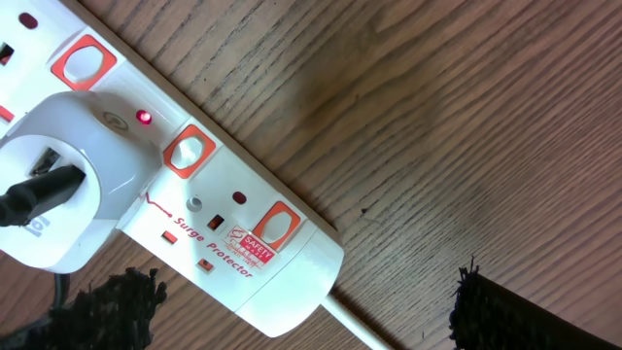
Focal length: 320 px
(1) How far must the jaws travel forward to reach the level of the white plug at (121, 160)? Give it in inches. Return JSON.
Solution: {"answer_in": 1.2}
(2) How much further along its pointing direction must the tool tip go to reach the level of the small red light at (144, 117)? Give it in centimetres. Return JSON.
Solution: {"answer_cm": 6.2}
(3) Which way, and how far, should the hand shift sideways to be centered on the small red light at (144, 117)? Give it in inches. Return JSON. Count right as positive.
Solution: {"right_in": -2.8}
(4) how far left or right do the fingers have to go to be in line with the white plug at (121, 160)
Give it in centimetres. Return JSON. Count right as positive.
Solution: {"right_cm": -6.6}
